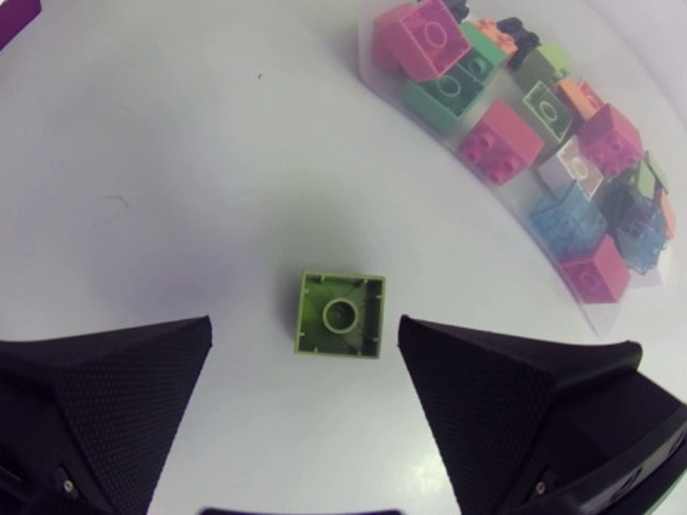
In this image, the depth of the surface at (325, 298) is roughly 123 mm.
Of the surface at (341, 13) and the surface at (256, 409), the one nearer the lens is the surface at (256, 409).
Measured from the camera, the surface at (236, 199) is 145 mm away.
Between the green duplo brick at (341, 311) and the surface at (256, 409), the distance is 60 mm.
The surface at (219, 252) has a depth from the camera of 140 mm.
